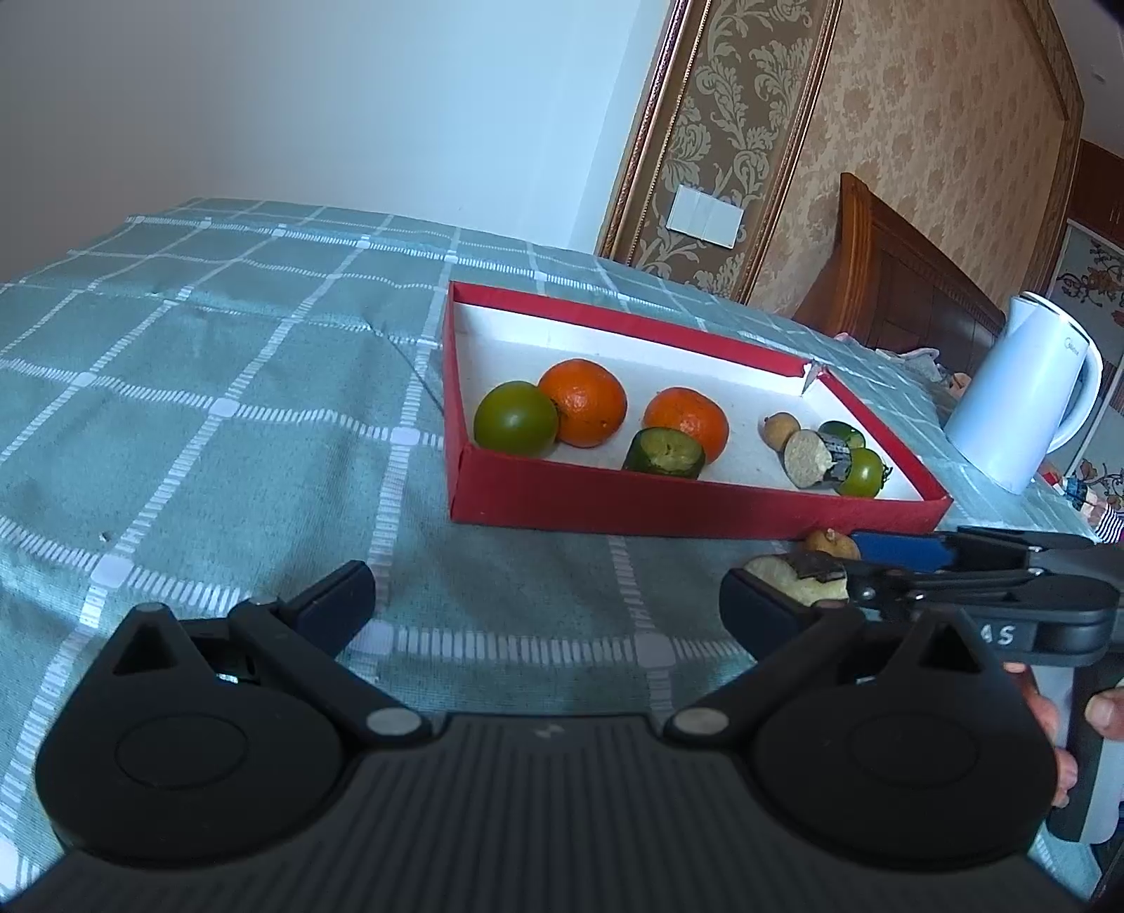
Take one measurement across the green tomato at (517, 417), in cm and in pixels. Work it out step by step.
Real span ≈ 3.4 cm
Edges: (478, 408), (557, 427)
Span in pixels = √((557 - 478)² + (427 - 408)²) = 81 px
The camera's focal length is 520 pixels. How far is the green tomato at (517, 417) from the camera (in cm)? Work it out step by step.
Depth = focal length · real span / span in pixels = 520 · 3.4 / 81 = 21.8 cm
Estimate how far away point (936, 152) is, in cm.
107.9
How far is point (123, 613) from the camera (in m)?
0.109
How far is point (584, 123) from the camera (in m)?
0.803
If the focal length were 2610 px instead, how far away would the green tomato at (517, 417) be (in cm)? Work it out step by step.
Depth = focal length · real span / span in pixels = 2610 · 3.4 / 81 = 109.6 cm
